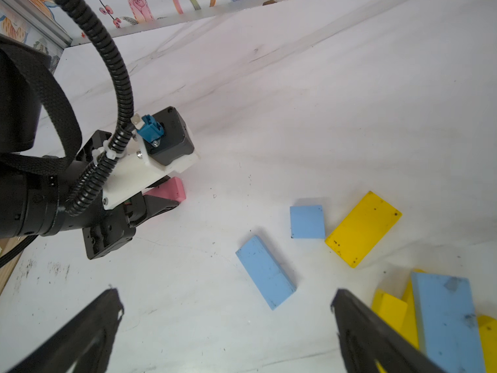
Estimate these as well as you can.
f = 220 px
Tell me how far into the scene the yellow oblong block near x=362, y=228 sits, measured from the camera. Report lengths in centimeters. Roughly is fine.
approx. 19 cm
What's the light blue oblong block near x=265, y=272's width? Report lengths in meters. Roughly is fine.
approx. 0.03 m
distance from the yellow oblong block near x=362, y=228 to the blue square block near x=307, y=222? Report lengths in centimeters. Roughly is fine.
approx. 5 cm
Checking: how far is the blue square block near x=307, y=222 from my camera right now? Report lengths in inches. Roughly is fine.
approx. 8 in
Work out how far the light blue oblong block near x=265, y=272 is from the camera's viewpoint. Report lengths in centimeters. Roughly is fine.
approx. 22 cm
